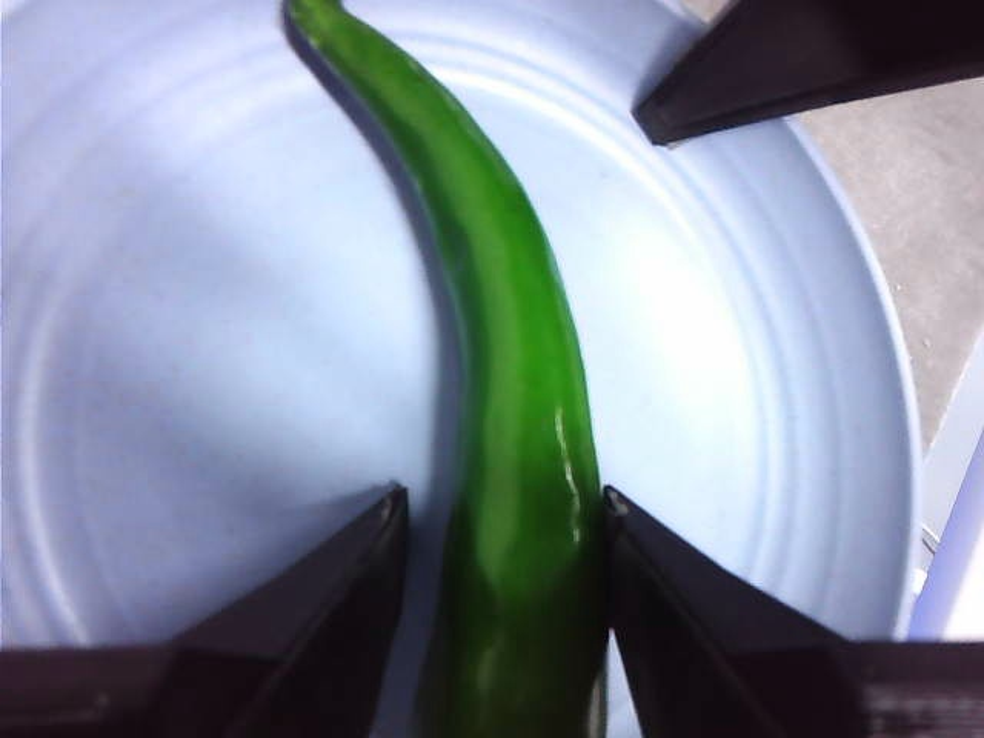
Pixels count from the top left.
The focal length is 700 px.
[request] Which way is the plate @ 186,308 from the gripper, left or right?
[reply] Should be left.
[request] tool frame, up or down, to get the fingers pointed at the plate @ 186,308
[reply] It's up in the gripper's frame.
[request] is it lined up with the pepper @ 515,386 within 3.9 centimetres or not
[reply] yes
